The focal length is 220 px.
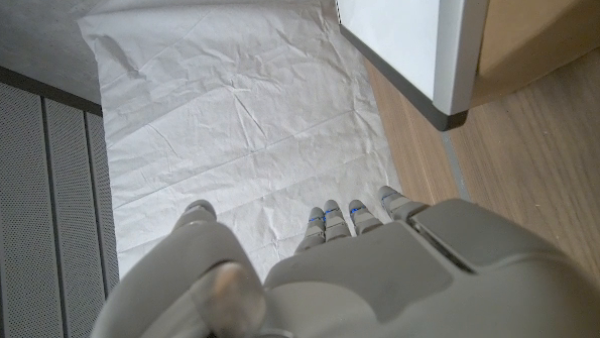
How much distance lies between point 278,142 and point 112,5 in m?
0.743

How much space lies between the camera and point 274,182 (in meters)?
0.593

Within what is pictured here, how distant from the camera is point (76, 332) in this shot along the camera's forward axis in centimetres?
100.2

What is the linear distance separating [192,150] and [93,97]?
4.142ft

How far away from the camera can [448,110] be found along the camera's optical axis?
0.382 feet

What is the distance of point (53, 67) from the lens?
114.0 cm

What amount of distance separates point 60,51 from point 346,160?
1.434 m

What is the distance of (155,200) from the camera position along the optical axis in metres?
0.658

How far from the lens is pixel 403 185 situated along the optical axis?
503mm

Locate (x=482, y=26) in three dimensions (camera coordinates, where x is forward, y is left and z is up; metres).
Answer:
(0.092, -0.072, 0.051)

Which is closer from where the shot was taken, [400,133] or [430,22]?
[430,22]

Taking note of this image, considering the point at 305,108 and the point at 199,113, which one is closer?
the point at 305,108

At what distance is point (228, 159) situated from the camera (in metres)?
0.629

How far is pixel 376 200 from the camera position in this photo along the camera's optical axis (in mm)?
534

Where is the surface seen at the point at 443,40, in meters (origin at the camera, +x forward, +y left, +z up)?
(0.107, -0.066, 0.054)

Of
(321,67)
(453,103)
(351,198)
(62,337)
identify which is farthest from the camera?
(62,337)

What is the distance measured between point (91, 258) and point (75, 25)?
102.9cm

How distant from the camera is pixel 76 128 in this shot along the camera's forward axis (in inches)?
50.32

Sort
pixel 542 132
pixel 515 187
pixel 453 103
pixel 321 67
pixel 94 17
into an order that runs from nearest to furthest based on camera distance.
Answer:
pixel 453 103
pixel 542 132
pixel 515 187
pixel 321 67
pixel 94 17

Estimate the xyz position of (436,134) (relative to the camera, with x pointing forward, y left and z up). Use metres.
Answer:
(0.306, -0.183, 0.042)

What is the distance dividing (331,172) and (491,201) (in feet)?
1.191

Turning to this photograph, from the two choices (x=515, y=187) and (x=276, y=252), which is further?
(x=276, y=252)

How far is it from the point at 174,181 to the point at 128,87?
358 mm
